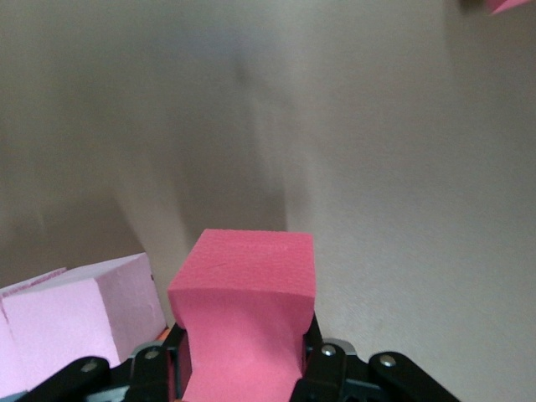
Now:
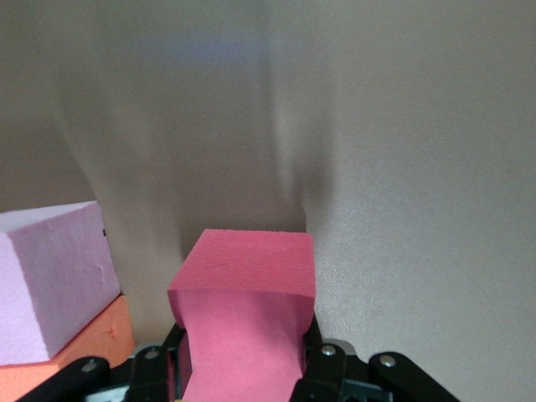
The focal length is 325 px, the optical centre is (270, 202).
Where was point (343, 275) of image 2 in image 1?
[346, 295]
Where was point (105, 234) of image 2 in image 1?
[152, 279]
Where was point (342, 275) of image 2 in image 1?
[345, 296]
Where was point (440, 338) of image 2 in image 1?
[437, 344]
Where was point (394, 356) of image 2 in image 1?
on the gripper
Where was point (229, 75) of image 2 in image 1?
[242, 149]
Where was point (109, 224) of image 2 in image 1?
[154, 270]
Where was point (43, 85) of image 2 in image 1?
[104, 169]
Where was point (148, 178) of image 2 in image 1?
[185, 231]
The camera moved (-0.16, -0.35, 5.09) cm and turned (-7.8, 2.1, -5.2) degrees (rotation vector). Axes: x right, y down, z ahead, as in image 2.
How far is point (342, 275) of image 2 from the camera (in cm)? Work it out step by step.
In image 1: (345, 296)
Lens distortion: small
With the camera's turn undone = (345, 296) rotated by (7.8, -2.1, 5.2) degrees = (324, 255)
Parallax in y = 255 - 275 = -20 px
Pixels from centre = 255 - 202 = 53 px
Depth = (focal length × move down - pixels from centre × move ahead) / parallax = (325 × (-0.35) - 53 × 5.09) / (-20) = (-113.75 - 269.77) / (-20) = -383.52 / (-20) = 19.2 cm
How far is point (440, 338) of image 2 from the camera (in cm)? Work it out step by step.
In image 1: (437, 344)
Lens distortion: small
With the camera's turn undone = (437, 344) rotated by (7.8, -2.1, 5.2) degrees = (404, 305)
Parallax in x = 404 - 440 = -36 px
Pixels from centre = 404 - 270 = 134 px
Depth = (focal length × move right - pixels from centre × move ahead) / parallax = (325 × (-0.16) - 134 × 5.09) / (-36) = (-52 - 682.06) / (-36) = -734.06 / (-36) = 20.4 cm
